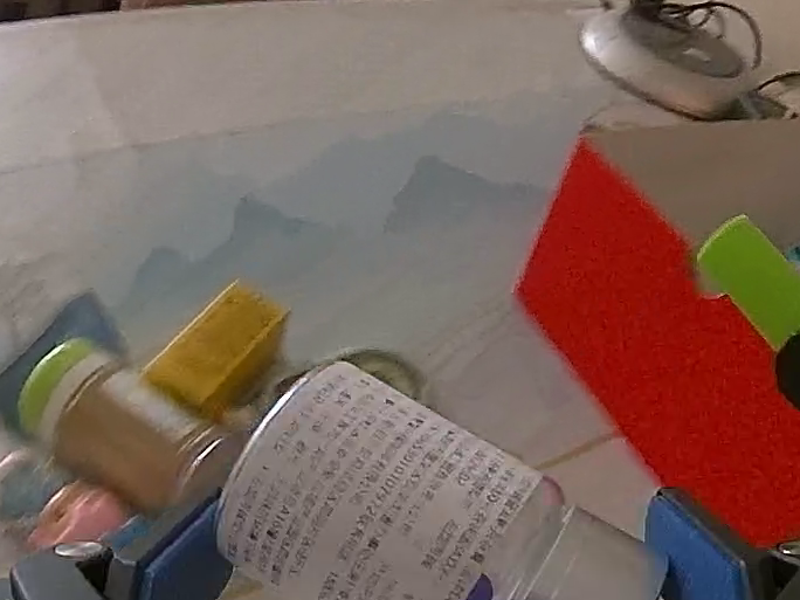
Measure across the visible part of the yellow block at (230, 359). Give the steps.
Physical size ≈ 3.9 cm
Endpoints: (192, 321), (255, 385)
Size in pixels = √((255 − 192)² + (385 − 321)²) = 90 px
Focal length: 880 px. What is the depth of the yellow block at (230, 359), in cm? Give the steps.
Distance from the camera = focal length × physical size / size in pixels = 880 × 3.9 / 90 = 38.1 cm
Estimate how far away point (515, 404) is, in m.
0.424
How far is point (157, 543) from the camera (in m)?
0.114
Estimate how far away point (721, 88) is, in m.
0.725
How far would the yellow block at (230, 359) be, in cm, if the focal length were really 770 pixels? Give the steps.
Distance from the camera = focal length × physical size / size in pixels = 770 × 3.9 / 90 = 33.4 cm
